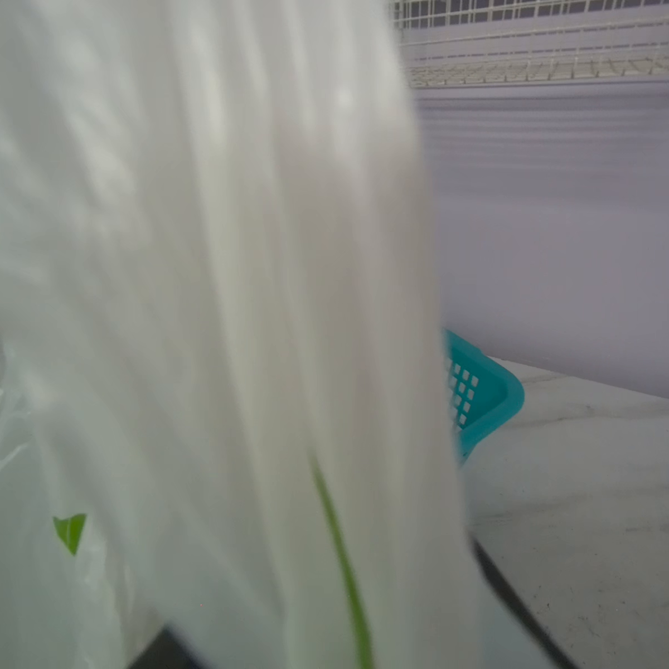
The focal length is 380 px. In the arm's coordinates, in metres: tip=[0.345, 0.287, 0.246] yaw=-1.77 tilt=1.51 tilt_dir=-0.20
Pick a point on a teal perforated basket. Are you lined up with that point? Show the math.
Teal perforated basket: pixel (487, 388)
Where the gripper would land, going straight down: below the image
Error right in the image ≈ 0.122 m
Error up in the image ≈ 0.204 m
Image right, in the arm's axes = (cos(yaw), sin(yaw)) = (cos(-1.77), sin(-1.77)) = (-0.198, -0.980)
Image up, in the arm's axes = (-sin(yaw), cos(yaw)) = (0.980, -0.198)
Move = error right × image right + error up × image up = 0.122 × (-0.198, -0.980) + 0.204 × (0.980, -0.198) = (0.176, -0.160) m
New position = tip + move = (0.345, 0.287) + (0.176, -0.160) = (0.521, 0.127) m
Distance to move = √(0.176² + (-0.160)²) = 0.238 m
Lined up (within 0.02 m)? 0.238 ≥ 0.02, so no
